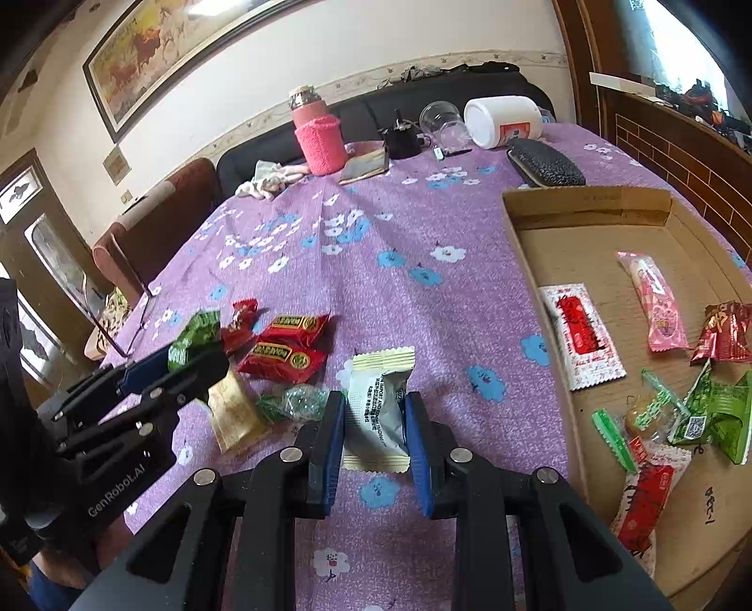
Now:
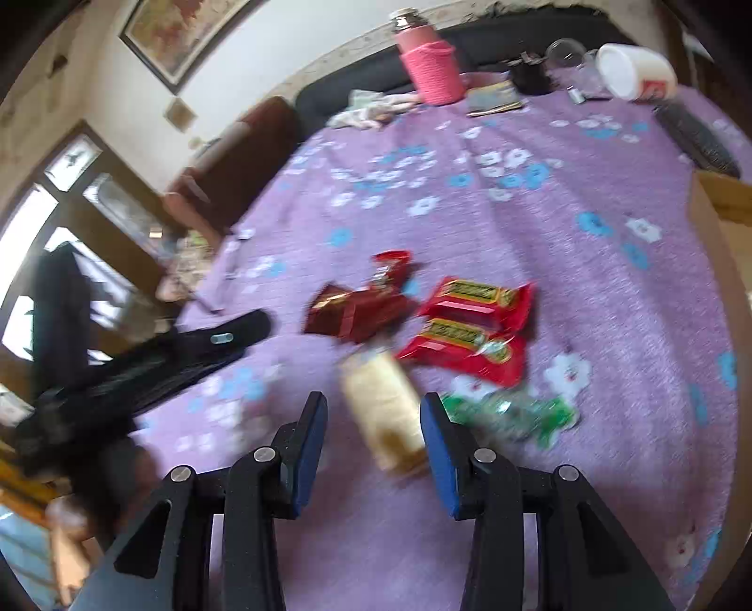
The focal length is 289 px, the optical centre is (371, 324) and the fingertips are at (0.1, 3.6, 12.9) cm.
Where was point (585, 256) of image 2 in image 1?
[380, 286]
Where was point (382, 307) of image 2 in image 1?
[231, 339]
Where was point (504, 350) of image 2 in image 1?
[304, 360]
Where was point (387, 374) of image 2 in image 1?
[231, 384]
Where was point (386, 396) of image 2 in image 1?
[228, 399]
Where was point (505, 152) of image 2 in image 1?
[347, 213]
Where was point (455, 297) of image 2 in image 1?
[276, 327]
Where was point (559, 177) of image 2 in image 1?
[376, 228]
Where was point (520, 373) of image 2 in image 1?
[319, 376]
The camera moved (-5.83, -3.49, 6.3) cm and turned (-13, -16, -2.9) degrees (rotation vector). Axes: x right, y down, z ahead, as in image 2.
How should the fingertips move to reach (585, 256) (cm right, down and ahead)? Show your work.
Match in image 1: (380, 286)
Lens distortion: too large to triangulate
Estimated depth ≈ 13.3 cm
Right of the camera ≈ 12.6 cm
Down from the camera ≈ -4.0 cm
From the fingertips = (right, down, depth) − fingertips = (12.6, -4.0, 13.3) − (0.1, 3.6, 12.9) = (12.5, -7.6, 0.4) cm
Is that point where the fingertips would close? no
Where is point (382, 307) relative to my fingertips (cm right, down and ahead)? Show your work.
Match in image 1: (231, 339)
Lens distortion: too large to triangulate
Estimated depth ≈ 18.2 cm
Right of the camera = (x − centre x) × depth ÷ focal length = (382 − 371) × 18.2 ÷ 289 = 0.7 cm
Down from the camera = (y − centre y) × depth ÷ focal length = (307 − 324) × 18.2 ÷ 289 = -1.1 cm
From the fingertips = (right, down, depth) − fingertips = (0.7, -1.1, 18.2) − (0.1, 3.6, 12.9) = (0.6, -4.7, 5.3) cm
Is that point where the fingertips would close? no
